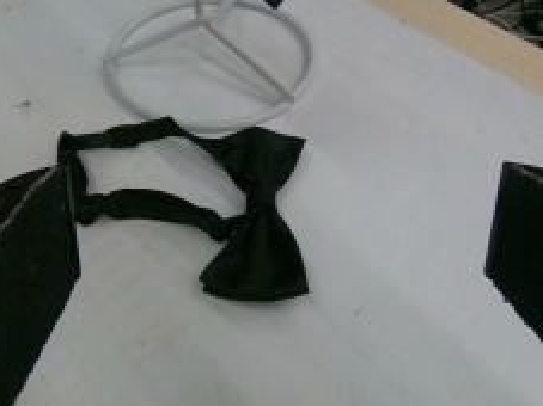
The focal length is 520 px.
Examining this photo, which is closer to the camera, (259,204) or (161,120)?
(259,204)

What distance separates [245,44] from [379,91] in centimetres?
9.6

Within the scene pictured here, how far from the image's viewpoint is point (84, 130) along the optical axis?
11.58 inches

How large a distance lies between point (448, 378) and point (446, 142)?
0.442 ft

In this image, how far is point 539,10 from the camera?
149.8cm

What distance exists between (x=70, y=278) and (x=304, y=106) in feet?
0.781

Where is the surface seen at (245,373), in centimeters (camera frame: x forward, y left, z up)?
(21.7, 1.1, -7.0)

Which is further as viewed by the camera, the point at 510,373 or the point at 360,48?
the point at 360,48

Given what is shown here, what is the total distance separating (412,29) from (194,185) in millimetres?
200

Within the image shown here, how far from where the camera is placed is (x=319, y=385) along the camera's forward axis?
21.6 cm

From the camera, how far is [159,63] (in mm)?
334

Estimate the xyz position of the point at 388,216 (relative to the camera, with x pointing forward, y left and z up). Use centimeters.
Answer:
(26.9, -5.8, -0.6)

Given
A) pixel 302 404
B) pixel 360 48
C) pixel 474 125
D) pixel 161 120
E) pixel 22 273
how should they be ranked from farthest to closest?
1. pixel 360 48
2. pixel 474 125
3. pixel 161 120
4. pixel 302 404
5. pixel 22 273

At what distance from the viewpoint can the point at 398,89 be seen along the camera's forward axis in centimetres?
32.6

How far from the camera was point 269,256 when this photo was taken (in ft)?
0.764

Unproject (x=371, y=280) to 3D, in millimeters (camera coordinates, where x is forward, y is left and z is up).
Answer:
(246, -45, -35)

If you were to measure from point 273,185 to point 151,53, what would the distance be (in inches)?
5.77

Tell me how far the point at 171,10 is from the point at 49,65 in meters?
0.098

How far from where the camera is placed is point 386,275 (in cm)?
24.8

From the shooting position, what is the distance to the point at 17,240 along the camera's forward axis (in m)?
0.075

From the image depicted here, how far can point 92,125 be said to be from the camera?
296 millimetres

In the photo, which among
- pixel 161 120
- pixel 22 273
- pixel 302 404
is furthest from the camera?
pixel 161 120
